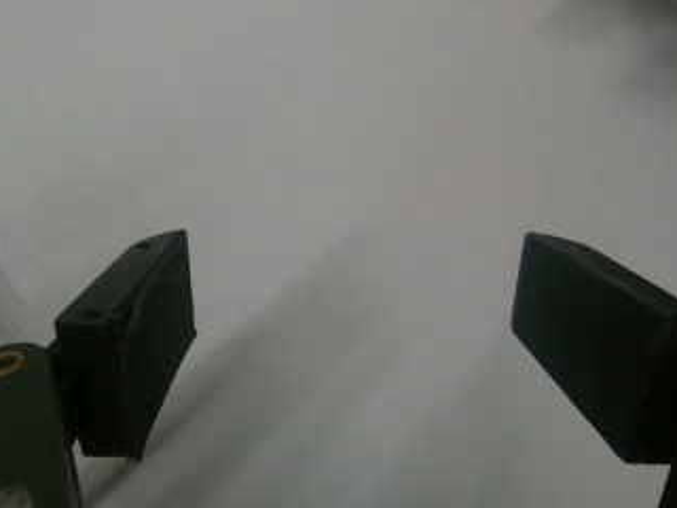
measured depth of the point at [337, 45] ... 221 millimetres
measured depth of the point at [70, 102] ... 166 millimetres
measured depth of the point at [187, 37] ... 198 millimetres
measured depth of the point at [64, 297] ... 133 millimetres
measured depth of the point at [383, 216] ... 178 millimetres
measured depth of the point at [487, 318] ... 168 millimetres
